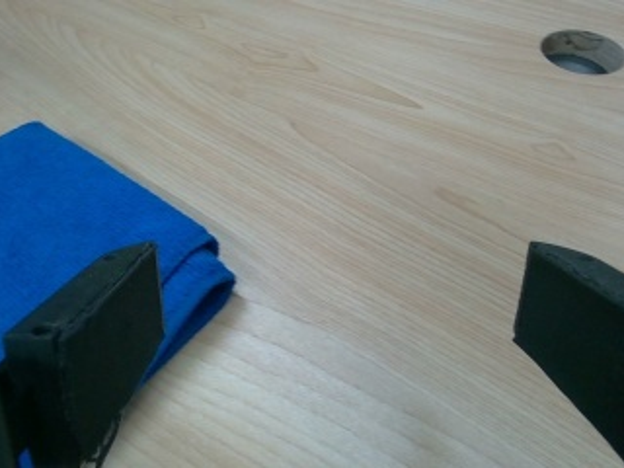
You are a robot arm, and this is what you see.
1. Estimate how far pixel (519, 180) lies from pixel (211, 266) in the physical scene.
Approximately 155 mm
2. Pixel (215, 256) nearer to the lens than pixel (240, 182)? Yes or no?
Yes
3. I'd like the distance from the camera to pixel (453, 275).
Approximately 183 mm
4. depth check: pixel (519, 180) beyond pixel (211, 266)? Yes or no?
Yes
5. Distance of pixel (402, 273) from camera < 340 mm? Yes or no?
Yes
